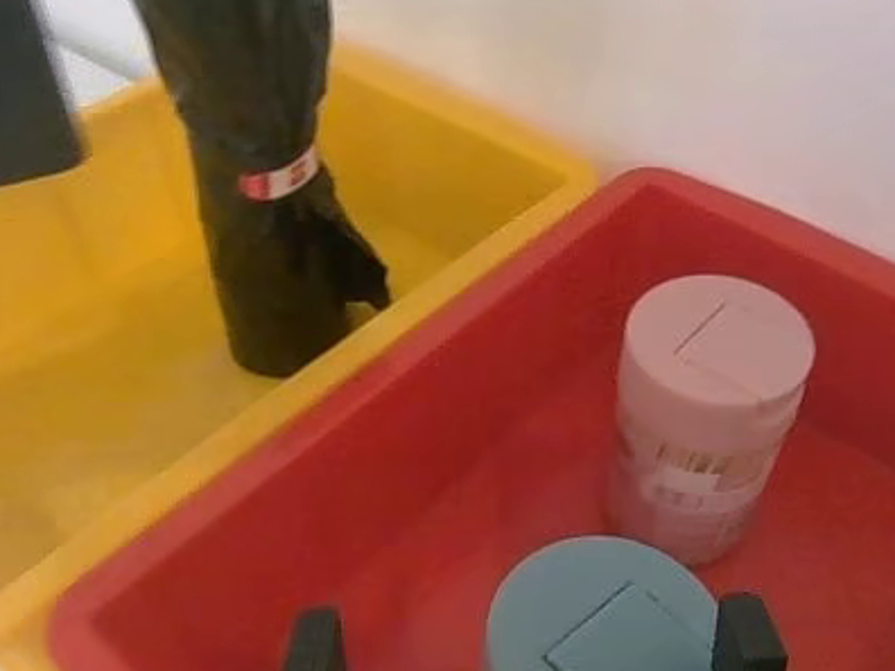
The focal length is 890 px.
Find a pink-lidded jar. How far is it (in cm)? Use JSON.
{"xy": [708, 414], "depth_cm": 22.2}
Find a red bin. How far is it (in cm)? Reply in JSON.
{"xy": [333, 509], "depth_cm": 24.8}
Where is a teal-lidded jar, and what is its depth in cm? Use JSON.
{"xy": [595, 665], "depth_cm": 17.2}
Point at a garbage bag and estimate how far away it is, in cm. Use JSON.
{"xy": [254, 145], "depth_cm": 25.2}
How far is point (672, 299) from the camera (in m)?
0.241
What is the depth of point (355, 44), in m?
0.366
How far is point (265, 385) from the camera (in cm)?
32.4
